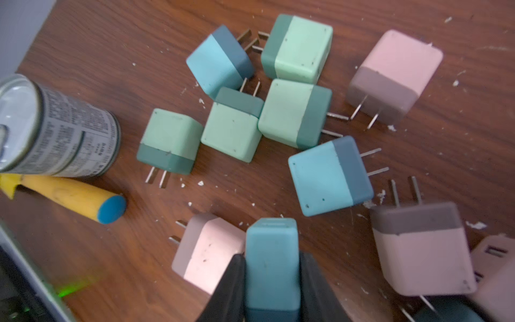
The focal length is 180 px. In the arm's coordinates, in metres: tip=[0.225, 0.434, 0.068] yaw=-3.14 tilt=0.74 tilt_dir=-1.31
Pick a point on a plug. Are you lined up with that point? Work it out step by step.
Plug: pixel (419, 231)
Going straight down, the gripper lands at: (267, 265)
Offset right in the picture ≈ 0.085 m
Offset up in the picture ≈ 0.016 m
Picture right, in the arm's axes = (cos(yaw), sin(yaw)) = (cos(-3.14), sin(-3.14)) = (-1.000, -0.002)
Picture up, in the arm's axes = (-sin(yaw), cos(yaw)) = (0.002, -1.000)
Move = offset right * picture right + offset up * picture up = 0.085 * (-1.000, -0.002) + 0.016 * (0.002, -1.000) = (-0.085, -0.016) m
Target = tip + move = (0.225, 0.434) + (-0.085, -0.016) = (0.140, 0.418) m
Distance to move = sqrt((-0.085)^2 + (-0.016)^2) = 0.086 m
Lined up (within 0.02 m)? 0.086 >= 0.02, so no
